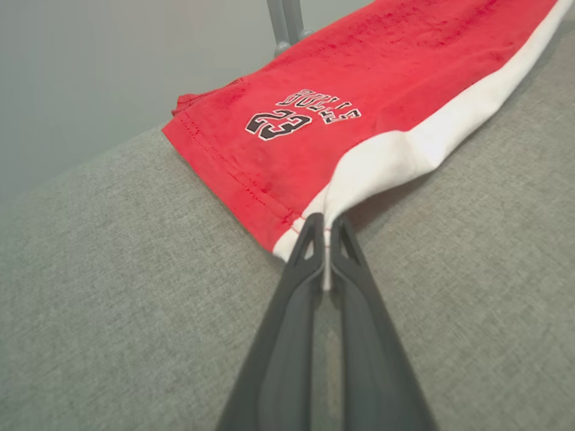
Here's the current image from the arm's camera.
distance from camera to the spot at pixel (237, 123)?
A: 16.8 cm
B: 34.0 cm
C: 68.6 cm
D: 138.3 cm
A
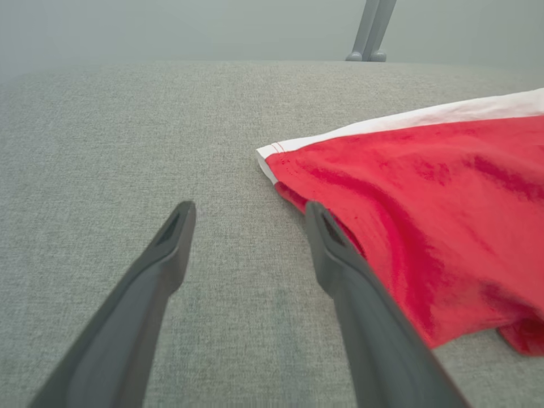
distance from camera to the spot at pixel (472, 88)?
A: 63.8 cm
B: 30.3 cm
B
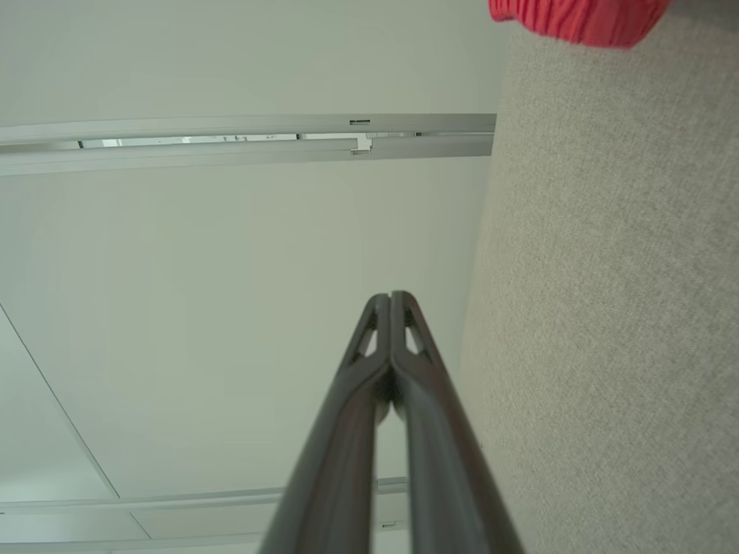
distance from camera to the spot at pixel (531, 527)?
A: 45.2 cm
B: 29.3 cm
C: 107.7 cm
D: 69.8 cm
B
